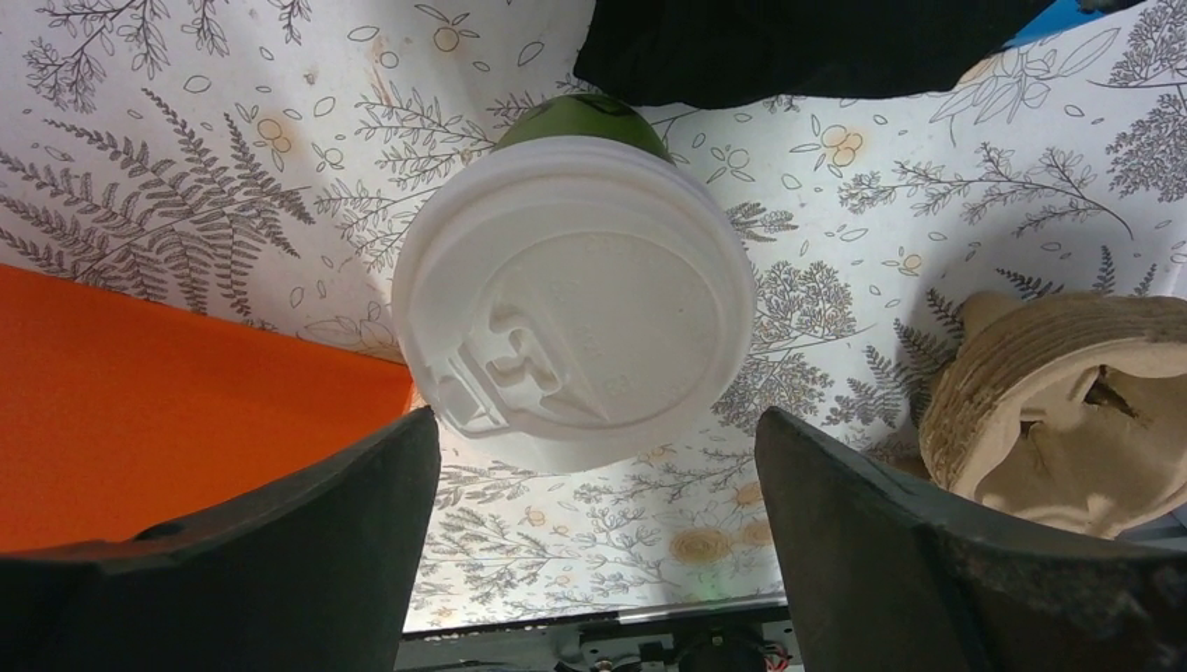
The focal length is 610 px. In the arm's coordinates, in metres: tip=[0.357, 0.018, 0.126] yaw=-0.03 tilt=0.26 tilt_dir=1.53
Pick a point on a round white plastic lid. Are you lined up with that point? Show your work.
Round white plastic lid: pixel (574, 279)
Where the gripper would land: (596, 401)
Offset right in the image ≈ -0.004 m
Offset up in the image ≈ 0.036 m
Image right, in the arm's axes = (cos(yaw), sin(yaw)) = (cos(-0.03), sin(-0.03)) = (1.000, -0.030)
Image up, in the arm's axes = (-sin(yaw), cos(yaw)) = (0.030, 1.000)
Move = offset right × image right + offset up × image up = -0.004 × (1.000, -0.030) + 0.036 × (0.030, 1.000) = (-0.003, 0.036) m
Goal = tip + move = (0.357, 0.018) + (-0.003, 0.036) = (0.354, 0.054) m
Length of the move = √((-0.003)² + 0.036²) = 0.036 m
Lined up (within 0.02 m)? 0.036 ≥ 0.02, so no
